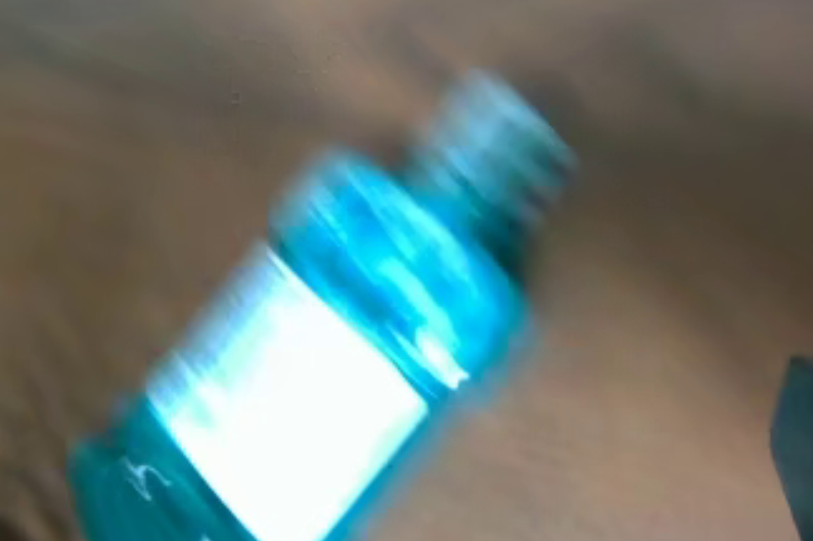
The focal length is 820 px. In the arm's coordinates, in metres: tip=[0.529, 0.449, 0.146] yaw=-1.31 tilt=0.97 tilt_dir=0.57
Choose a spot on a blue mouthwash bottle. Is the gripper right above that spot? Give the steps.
Blue mouthwash bottle: at (361, 323)
Spot straight below the gripper: (570, 520)
Error right in the picture ≈ -0.043 m
Error up in the picture ≈ 0.048 m
Picture right, in the arm's axes = (cos(yaw), sin(yaw)) = (cos(-1.31), sin(-1.31)) = (0.258, -0.966)
Picture up, in the arm's axes = (-sin(yaw), cos(yaw)) = (0.966, 0.258)
Move = error right × picture right + error up × picture up = -0.043 × (0.258, -0.966) + 0.048 × (0.966, 0.258) = (0.035, 0.054) m
Target = tip + move = (0.529, 0.449) + (0.035, 0.054) = (0.564, 0.503) m
Length of the move = √(0.035² + 0.054²) = 0.064 m
Lined up (within 0.02 m)? 0.064 ≥ 0.02, so no
